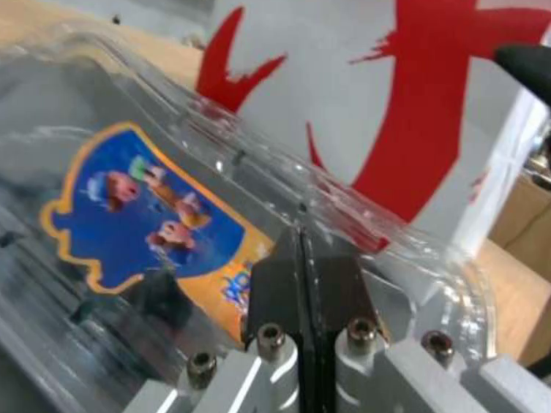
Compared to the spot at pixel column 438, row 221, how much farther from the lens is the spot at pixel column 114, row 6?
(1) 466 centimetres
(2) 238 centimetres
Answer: 2
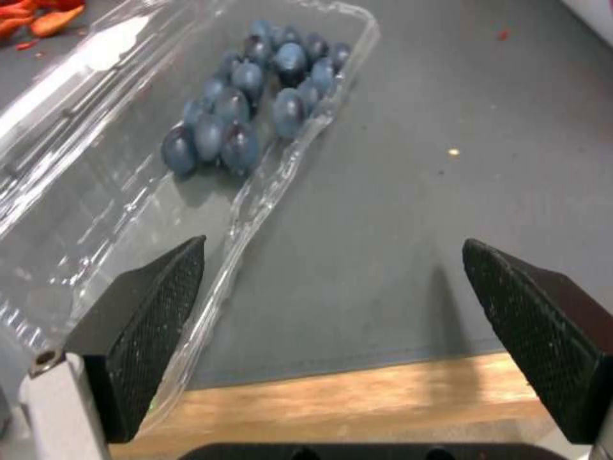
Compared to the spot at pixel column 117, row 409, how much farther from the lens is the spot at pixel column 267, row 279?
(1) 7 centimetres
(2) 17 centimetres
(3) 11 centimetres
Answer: 1
